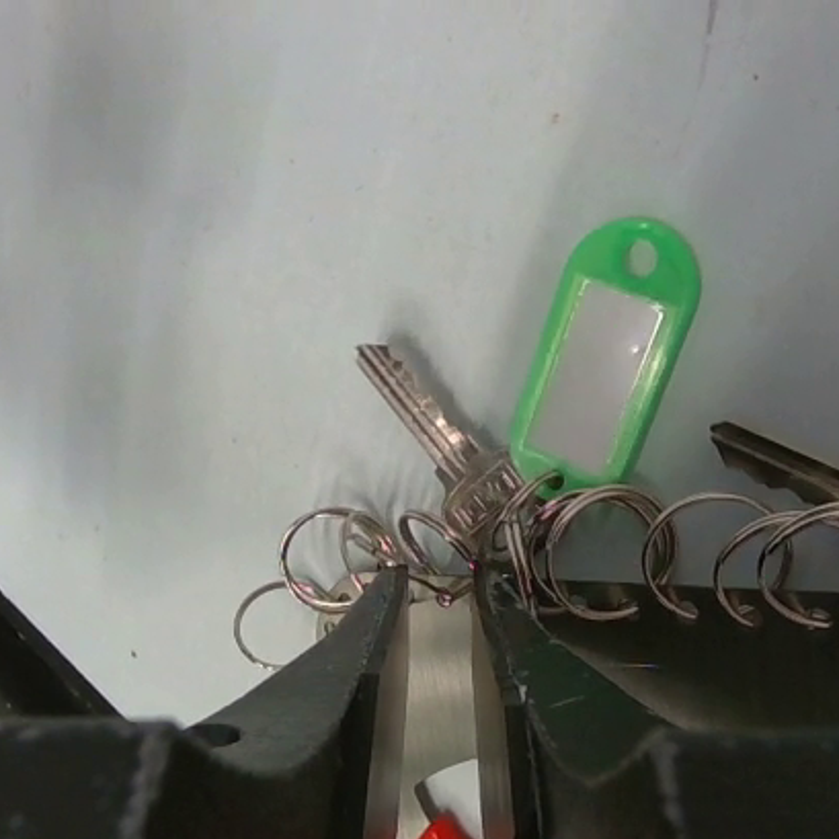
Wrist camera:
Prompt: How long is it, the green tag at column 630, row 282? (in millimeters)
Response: End to end, the green tag at column 630, row 282 spans about 45 mm.

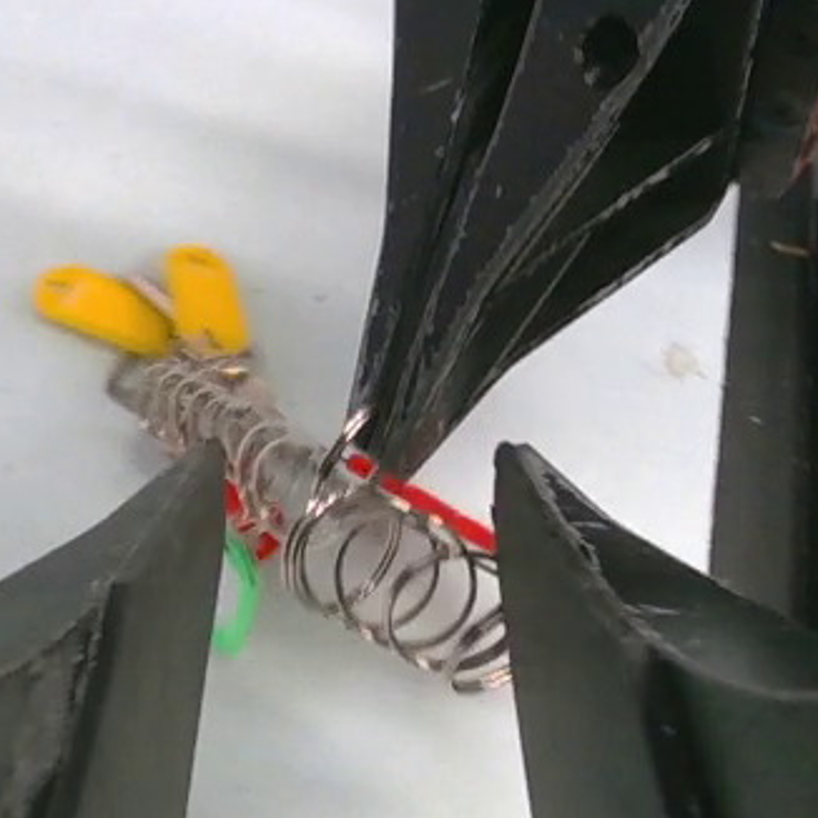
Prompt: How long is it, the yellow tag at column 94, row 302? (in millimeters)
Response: End to end, the yellow tag at column 94, row 302 spans about 47 mm.

